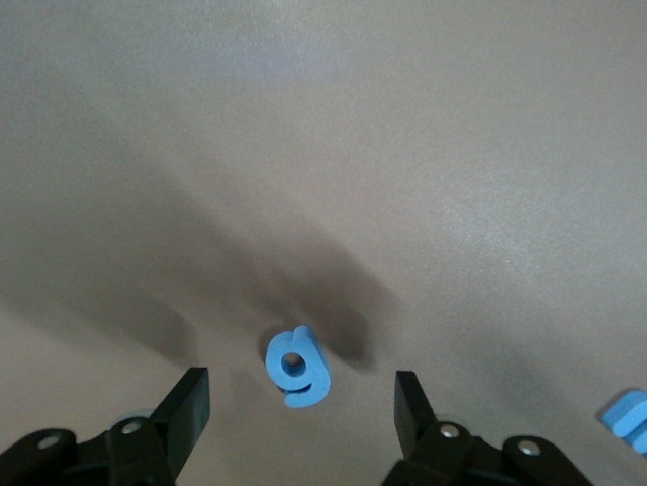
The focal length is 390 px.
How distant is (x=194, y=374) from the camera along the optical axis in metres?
0.146

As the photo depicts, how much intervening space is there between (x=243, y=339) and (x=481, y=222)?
10.9cm

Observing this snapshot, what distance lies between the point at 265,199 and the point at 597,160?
12.8 cm

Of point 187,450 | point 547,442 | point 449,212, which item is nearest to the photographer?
point 547,442

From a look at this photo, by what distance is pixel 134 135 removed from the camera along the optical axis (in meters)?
0.145

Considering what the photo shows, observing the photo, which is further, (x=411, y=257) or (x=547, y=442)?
(x=411, y=257)

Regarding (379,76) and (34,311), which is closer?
(379,76)

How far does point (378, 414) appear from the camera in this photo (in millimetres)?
177

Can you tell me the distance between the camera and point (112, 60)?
5.44 inches

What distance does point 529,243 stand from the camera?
0.156m

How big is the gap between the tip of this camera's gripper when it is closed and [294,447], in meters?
0.036

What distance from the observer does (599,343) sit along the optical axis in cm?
16.8

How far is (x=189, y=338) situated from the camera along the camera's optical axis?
166 mm

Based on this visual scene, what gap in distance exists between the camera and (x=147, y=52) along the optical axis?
138 millimetres

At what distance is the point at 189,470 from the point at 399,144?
0.576ft

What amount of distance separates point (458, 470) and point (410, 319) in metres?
0.075

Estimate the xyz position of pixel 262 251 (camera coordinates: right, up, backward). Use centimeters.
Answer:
(-2.6, -0.2, -15.7)

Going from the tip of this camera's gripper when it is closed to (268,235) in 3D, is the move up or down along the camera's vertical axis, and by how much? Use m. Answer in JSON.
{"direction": "up", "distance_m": 0.067}

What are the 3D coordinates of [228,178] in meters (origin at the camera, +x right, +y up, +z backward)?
(-0.037, 0.026, -0.149)

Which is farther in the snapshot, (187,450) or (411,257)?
(411,257)

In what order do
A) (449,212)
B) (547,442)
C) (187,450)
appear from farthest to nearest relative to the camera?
(449,212)
(187,450)
(547,442)

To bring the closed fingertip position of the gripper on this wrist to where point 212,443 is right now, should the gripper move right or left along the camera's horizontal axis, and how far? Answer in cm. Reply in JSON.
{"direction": "left", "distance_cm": 4.3}

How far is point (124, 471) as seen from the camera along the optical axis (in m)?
0.085

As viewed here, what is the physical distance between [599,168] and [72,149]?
200mm

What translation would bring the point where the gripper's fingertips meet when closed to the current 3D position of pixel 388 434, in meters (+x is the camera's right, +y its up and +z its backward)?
(0.039, -0.024, -0.016)

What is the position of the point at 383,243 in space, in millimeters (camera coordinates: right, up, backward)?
(23, 2, -156)

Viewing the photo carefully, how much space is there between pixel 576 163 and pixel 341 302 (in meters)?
0.106
